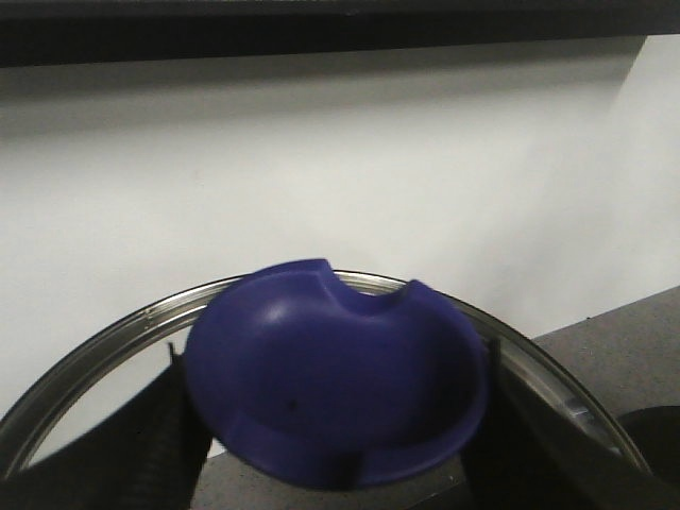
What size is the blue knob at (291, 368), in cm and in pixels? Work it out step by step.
Actual size ≈ 5.9 cm
Endpoints: (186, 345), (484, 410)
Size in the image = √((484 - 186)² + (410 - 345)²) = 305 px
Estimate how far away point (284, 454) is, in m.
0.09
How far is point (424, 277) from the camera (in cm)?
42.1
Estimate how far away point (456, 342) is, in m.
0.11
